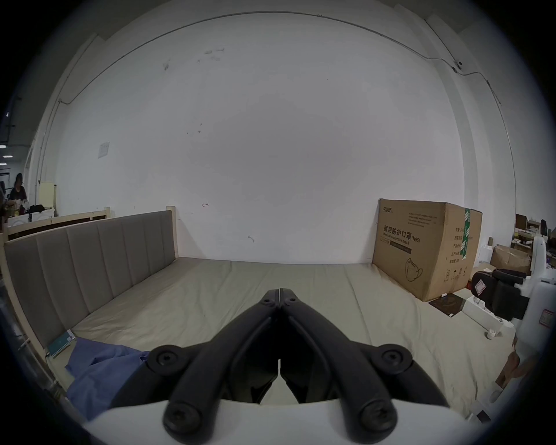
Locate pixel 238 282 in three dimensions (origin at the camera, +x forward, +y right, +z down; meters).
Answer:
(0.813, -0.207, 0.311)

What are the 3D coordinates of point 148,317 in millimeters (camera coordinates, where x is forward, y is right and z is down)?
(425, -486, 354)

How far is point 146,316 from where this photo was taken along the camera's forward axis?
42.5 centimetres

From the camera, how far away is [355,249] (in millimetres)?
1130

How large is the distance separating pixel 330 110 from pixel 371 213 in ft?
2.691

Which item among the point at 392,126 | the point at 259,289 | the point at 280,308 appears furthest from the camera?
the point at 392,126

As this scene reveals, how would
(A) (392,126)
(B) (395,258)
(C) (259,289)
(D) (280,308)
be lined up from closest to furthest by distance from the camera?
(D) (280,308)
(C) (259,289)
(B) (395,258)
(A) (392,126)

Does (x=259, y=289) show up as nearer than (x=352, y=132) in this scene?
Yes

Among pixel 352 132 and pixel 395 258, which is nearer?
pixel 395 258

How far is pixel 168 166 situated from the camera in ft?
3.372

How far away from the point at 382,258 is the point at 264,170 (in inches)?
40.32

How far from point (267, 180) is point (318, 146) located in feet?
1.380

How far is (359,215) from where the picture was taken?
109.8 centimetres

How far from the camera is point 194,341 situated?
1.250 feet

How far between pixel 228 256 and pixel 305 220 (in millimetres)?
602

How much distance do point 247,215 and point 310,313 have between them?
1040 millimetres

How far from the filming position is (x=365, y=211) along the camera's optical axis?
109.3 centimetres

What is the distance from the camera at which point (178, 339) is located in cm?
37.0

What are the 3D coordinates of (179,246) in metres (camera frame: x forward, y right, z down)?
(1.111, -0.757, 0.179)

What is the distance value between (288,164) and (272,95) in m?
0.553

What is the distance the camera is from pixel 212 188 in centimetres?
106.1

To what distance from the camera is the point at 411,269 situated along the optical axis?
27.38 inches
